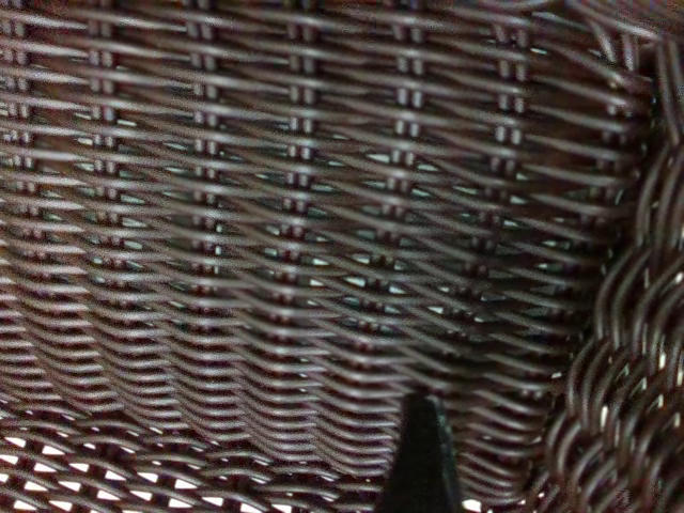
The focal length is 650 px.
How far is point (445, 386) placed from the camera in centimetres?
19.5

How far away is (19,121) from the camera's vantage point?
0.614 feet

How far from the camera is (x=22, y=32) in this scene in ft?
0.572
